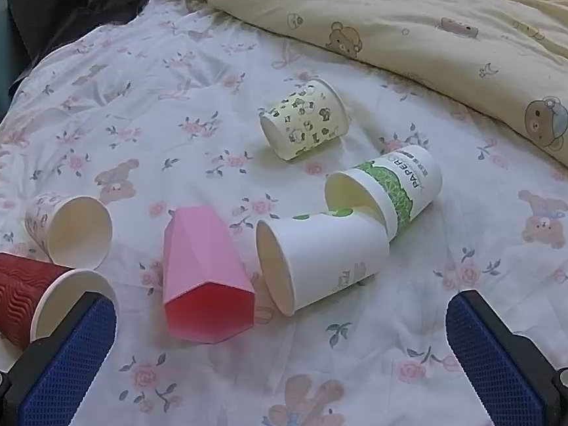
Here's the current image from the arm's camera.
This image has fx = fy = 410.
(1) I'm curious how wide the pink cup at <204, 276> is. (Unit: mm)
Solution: 58 mm
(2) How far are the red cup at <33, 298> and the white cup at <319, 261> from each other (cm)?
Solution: 19.4 cm
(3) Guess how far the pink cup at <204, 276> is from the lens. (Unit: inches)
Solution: 9.9 in
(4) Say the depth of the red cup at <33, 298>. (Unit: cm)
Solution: 22.3 cm
